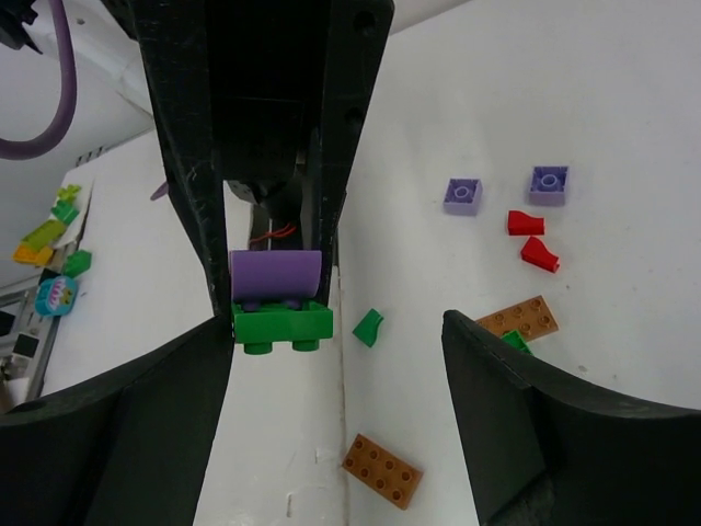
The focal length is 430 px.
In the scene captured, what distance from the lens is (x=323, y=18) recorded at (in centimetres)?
15.0

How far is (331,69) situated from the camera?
15.3cm

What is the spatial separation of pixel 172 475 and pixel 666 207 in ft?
1.38

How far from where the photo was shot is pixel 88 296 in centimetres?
66.7

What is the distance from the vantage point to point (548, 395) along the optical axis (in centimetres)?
7.6

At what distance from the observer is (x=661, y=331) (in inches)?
12.80

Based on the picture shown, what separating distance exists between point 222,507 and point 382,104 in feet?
1.66

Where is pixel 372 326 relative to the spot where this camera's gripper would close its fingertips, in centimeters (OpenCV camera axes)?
(2.5, 3.9, 27.0)

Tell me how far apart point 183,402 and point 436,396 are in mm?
303

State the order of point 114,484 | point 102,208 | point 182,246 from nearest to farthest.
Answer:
point 114,484 < point 182,246 < point 102,208

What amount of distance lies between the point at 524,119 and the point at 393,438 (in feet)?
1.17

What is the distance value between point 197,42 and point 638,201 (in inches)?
15.15

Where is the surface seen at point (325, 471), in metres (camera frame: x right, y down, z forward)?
(-0.024, 0.183, 0.383)

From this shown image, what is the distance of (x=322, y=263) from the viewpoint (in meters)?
0.17

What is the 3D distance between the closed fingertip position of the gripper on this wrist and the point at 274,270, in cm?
3.0

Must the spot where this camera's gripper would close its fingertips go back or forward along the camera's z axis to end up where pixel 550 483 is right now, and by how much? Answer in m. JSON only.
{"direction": "back", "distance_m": 0.081}

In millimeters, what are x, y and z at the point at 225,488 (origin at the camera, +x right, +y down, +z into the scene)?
(-124, 215, 416)

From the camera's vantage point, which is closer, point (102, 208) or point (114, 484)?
point (114, 484)

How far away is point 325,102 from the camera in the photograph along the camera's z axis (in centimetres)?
15.9

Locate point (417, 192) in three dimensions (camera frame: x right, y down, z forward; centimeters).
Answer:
(7.3, -8.3, 48.6)

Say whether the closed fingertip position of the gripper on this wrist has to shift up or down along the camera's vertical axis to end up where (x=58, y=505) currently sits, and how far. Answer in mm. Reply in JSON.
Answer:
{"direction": "down", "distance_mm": 17}

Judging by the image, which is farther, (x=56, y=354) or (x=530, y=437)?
(x=56, y=354)

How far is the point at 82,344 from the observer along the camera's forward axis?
620 mm

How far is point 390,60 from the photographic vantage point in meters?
0.62

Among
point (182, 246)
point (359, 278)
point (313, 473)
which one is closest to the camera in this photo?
point (313, 473)

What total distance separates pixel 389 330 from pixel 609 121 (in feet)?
0.99
